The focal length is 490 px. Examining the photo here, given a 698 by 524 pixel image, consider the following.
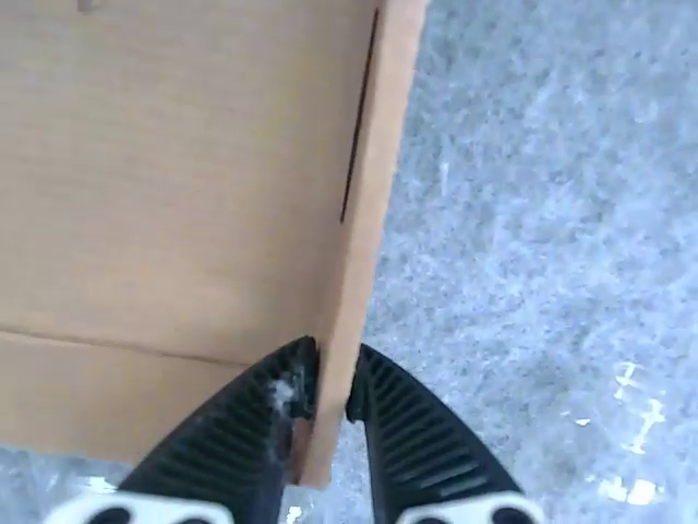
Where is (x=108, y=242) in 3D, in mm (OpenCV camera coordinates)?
(-64, -5, 124)

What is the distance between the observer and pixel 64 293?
12.9 cm

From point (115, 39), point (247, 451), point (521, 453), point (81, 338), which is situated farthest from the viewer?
point (521, 453)

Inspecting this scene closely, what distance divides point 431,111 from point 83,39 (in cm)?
8.2

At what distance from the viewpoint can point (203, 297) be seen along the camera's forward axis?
0.130m

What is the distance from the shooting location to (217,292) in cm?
12.9

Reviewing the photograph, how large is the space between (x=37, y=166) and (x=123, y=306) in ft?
0.131

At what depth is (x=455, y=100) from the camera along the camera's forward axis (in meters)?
0.118

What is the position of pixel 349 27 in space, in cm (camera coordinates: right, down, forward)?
(-0.3, -5.3, 11.1)

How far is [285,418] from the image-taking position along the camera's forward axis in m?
0.102

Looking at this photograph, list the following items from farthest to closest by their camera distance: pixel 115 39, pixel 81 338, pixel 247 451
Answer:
1. pixel 81 338
2. pixel 115 39
3. pixel 247 451

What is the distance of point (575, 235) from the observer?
13.0cm

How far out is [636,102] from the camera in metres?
0.117

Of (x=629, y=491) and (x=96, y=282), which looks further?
(x=629, y=491)

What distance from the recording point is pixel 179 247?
0.409ft

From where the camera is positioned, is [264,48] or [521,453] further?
[521,453]

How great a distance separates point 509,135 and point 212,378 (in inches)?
3.93

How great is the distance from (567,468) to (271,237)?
4.83 inches

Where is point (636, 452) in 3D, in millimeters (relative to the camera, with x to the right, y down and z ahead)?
(88, 61, 158)

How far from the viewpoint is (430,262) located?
13.4 cm

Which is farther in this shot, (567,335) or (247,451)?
(567,335)

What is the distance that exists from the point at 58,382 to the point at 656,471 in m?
0.183

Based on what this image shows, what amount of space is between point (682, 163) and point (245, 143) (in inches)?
4.24
